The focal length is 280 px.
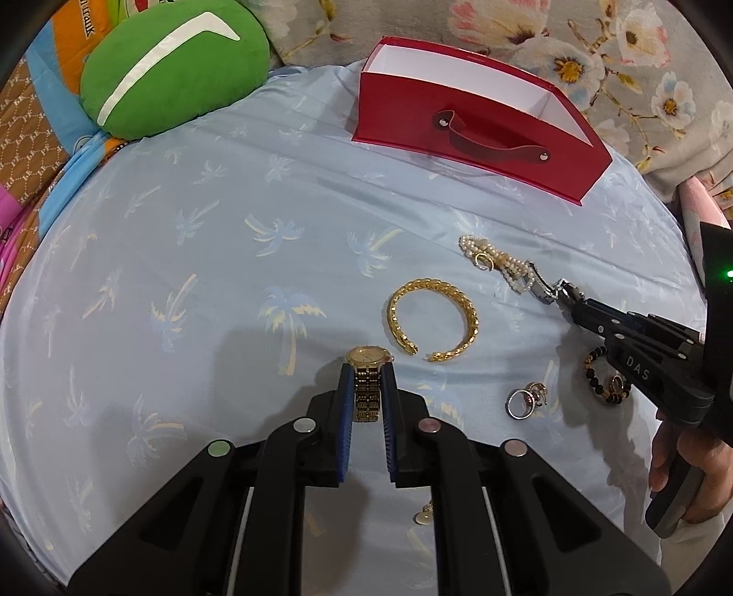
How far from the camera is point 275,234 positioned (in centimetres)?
20.5

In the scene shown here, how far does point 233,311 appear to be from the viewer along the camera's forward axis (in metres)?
0.169

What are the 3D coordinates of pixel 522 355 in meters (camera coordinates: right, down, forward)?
(0.108, 0.040, 0.172)

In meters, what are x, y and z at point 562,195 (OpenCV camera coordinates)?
(0.269, -0.139, 0.299)

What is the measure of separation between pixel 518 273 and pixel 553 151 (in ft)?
0.623

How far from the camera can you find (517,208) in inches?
10.37

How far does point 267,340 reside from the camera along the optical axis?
0.530 feet

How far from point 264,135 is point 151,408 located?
12.28 inches

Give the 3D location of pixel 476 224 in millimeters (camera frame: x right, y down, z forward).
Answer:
(97, -64, 230)

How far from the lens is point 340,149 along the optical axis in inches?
10.89

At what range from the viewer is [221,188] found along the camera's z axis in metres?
0.231

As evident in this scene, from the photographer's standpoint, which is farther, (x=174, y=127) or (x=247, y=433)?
(x=174, y=127)

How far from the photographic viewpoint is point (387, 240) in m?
0.211

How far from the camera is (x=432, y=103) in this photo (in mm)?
241

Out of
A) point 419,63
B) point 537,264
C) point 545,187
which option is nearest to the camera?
point 537,264

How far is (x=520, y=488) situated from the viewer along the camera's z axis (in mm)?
45

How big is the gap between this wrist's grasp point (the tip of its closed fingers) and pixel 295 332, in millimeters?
57

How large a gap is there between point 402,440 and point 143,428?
0.528ft

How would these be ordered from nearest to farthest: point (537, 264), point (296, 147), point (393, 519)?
point (393, 519) < point (537, 264) < point (296, 147)

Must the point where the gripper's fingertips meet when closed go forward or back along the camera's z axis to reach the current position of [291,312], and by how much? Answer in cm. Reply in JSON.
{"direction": "forward", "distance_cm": 4.2}

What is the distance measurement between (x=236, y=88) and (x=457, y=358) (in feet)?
1.691

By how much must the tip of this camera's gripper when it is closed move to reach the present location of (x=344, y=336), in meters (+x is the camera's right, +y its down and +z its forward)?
(-0.013, -0.011, 0.038)

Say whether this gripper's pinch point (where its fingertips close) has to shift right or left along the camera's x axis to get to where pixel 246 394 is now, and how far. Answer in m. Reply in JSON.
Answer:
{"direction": "left", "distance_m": 0.068}

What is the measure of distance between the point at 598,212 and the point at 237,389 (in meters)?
0.488

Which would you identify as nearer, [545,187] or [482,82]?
[545,187]

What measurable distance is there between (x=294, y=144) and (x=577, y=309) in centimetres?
32.3

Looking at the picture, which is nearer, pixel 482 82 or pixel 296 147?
pixel 296 147
